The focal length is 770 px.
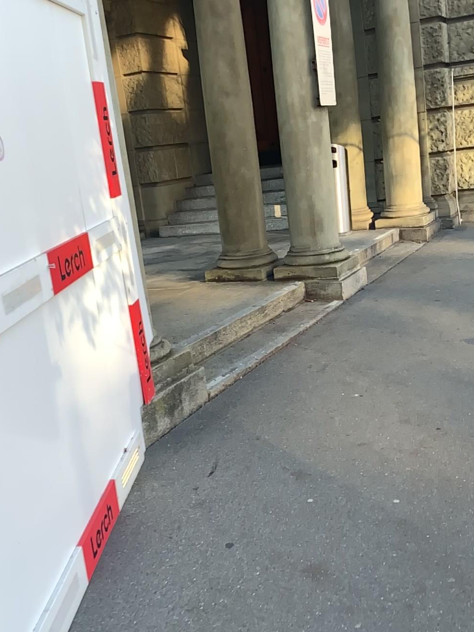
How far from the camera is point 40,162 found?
2627 mm

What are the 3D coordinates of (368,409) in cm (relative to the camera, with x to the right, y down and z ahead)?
(66, 48, 390)

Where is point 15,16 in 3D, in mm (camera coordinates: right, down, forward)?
(-711, -959, 2492)

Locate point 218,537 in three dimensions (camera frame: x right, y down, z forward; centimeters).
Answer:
(-7, 82, 286)

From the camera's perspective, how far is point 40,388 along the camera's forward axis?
246cm

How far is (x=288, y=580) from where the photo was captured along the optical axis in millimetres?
2537

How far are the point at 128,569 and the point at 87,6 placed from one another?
240 cm

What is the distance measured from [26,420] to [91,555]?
71 cm

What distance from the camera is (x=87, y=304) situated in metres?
3.04

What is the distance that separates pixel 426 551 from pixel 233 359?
7.85ft

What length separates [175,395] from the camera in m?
4.12

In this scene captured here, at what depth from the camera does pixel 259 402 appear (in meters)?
4.17

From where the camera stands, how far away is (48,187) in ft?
8.80

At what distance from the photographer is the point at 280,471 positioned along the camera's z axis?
3.33 metres

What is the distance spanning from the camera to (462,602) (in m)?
2.32
